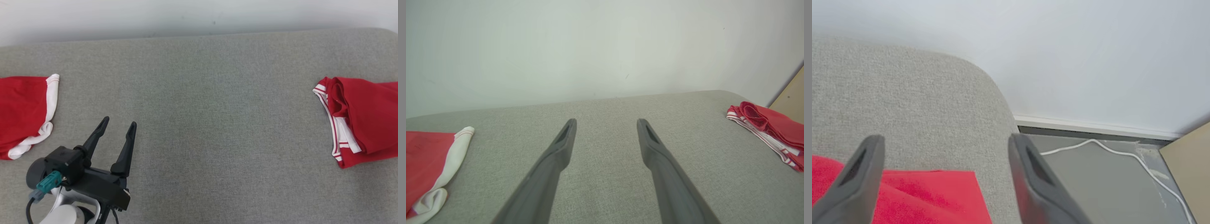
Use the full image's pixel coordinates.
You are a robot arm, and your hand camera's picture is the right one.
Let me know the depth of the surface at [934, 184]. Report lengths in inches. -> 9.5 in
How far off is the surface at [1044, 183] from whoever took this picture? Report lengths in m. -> 0.089 m
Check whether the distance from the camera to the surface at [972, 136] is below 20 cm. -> no
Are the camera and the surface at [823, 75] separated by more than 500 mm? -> no
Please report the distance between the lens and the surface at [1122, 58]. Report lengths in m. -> 0.625 m
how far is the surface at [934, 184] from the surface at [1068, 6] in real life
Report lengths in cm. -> 35.6 cm
